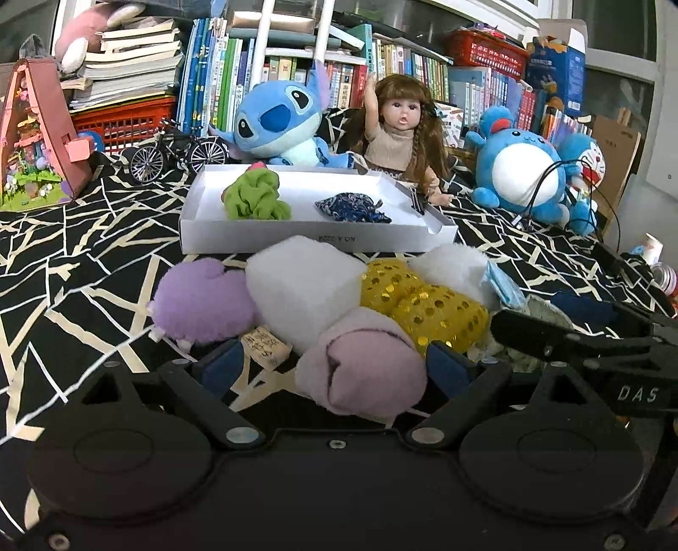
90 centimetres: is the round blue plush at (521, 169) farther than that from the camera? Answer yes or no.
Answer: no
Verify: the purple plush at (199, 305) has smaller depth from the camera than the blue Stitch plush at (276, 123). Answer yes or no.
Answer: yes
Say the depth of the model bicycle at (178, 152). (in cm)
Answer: Roughly 47.2 centimetres from the viewpoint.
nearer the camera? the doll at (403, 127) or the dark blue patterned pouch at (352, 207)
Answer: It's the dark blue patterned pouch.
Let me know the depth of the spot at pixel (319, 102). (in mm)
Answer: Around 471 millimetres.
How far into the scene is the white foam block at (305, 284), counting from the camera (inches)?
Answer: 6.8 inches from the camera.
